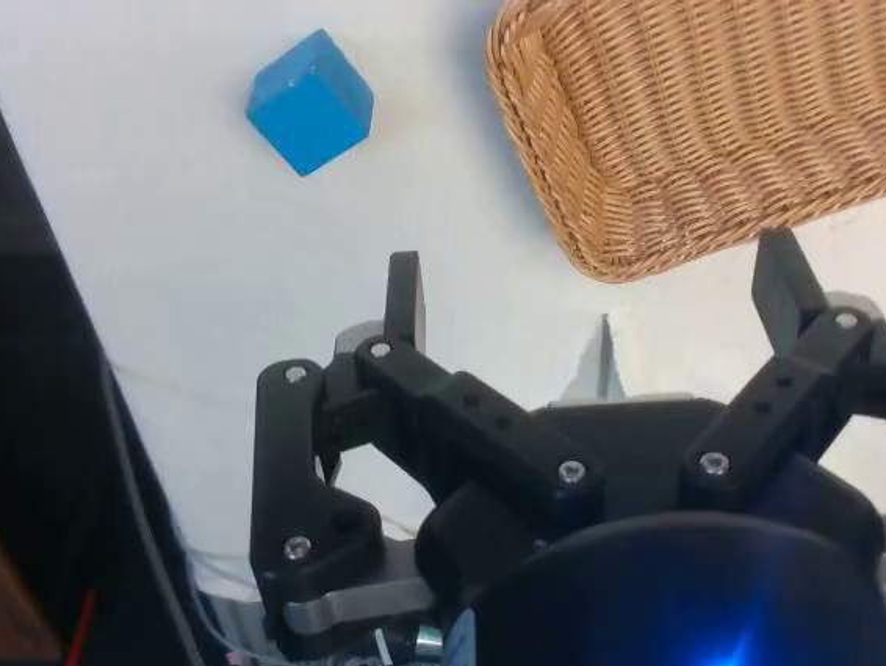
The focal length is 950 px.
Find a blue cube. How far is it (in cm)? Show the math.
Position in the image: (310, 102)
Opposite edges: (274, 59), (346, 150)
Size in the image = √((346 − 274)² + (150 − 59)²) = 116 px
Real size ≈ 6.9 cm
Depth = focal length × real size ÷ size in the image = 950 × 6.9 ÷ 116 = 56.5 cm
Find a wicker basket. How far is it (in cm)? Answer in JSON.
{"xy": [705, 126], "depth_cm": 57.6}
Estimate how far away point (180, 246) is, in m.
0.654
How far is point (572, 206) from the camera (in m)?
0.564
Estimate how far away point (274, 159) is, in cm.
60.5
